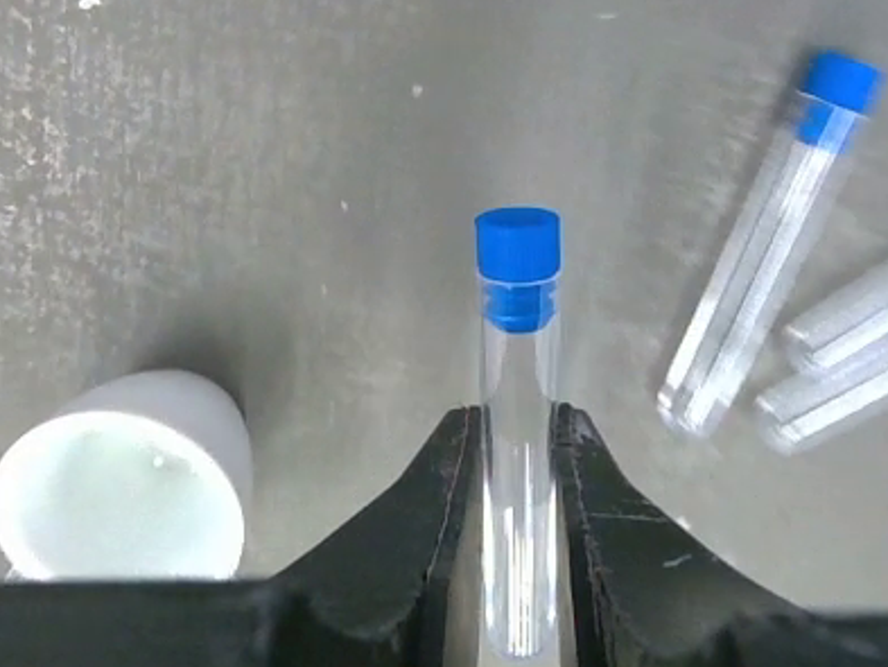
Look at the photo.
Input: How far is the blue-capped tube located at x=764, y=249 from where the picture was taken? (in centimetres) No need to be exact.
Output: 19 centimetres.
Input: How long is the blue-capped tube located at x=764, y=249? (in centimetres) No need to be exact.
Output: 9 centimetres.
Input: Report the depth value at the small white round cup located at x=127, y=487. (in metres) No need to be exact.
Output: 0.18 metres.
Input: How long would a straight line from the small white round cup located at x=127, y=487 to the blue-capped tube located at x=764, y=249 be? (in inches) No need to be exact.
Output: 6 inches.
